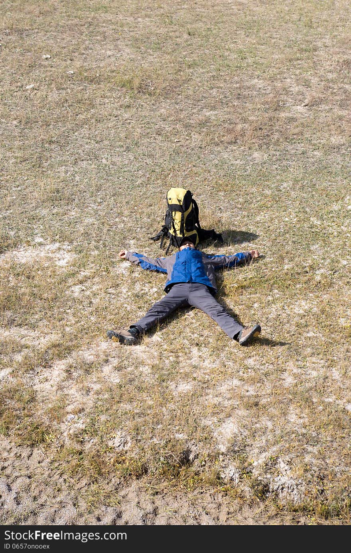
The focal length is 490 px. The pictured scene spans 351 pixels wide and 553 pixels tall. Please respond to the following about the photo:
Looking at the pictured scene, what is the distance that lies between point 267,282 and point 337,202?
3.40 m

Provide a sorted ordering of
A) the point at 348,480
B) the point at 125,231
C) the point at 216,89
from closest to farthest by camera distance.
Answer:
the point at 348,480 < the point at 125,231 < the point at 216,89

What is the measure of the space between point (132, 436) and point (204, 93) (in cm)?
1231

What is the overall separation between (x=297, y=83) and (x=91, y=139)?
23.8 feet

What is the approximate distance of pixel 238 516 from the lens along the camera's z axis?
16.6 ft

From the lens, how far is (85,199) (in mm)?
10688

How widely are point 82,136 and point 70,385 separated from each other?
8.71 m

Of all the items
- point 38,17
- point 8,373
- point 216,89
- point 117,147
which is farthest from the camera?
point 38,17

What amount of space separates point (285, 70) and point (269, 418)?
45.6 ft

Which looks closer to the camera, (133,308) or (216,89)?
(133,308)

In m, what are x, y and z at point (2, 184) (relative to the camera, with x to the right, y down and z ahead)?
(-4.00, -2.13, 11.20)

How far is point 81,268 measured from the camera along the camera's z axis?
859 cm

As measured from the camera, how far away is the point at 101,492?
17.1ft

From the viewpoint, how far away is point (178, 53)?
17203 millimetres

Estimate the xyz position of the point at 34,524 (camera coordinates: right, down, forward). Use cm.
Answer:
(-144, 254, 498)

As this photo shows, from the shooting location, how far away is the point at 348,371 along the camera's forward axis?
6430 mm

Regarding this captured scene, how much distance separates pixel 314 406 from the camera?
19.5 ft

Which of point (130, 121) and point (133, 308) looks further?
point (130, 121)

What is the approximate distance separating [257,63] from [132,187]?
8.64m

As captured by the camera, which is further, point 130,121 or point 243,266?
point 130,121

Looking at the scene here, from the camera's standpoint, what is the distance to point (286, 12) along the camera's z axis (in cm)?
2009

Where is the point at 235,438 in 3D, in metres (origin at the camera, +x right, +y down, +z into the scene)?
(0.69, 1.88, 5.60)
